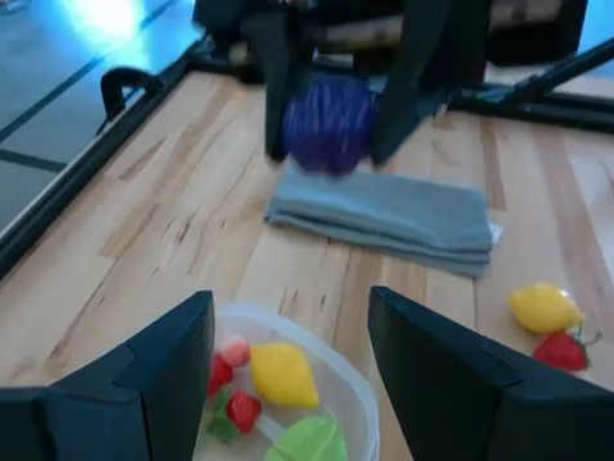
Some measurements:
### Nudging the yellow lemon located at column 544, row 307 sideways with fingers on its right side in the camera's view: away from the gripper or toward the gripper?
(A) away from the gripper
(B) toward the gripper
B

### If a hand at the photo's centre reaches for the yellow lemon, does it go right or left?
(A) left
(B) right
B

